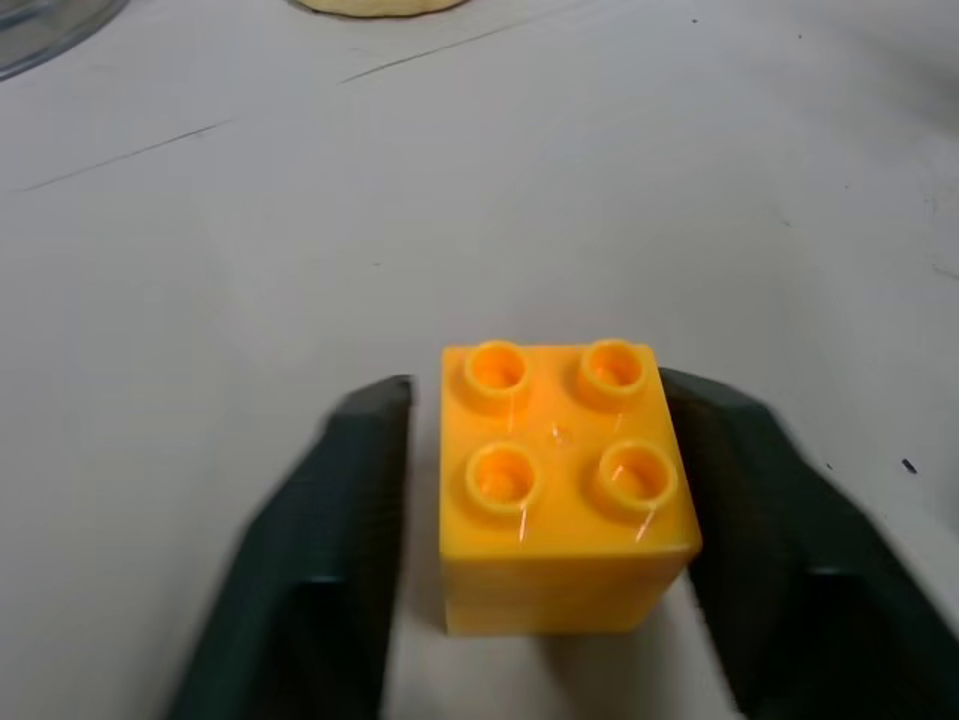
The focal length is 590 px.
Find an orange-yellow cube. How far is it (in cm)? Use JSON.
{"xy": [562, 479], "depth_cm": 7.7}
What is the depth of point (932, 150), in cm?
19.1
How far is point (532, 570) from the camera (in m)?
0.07
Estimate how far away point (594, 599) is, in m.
0.09
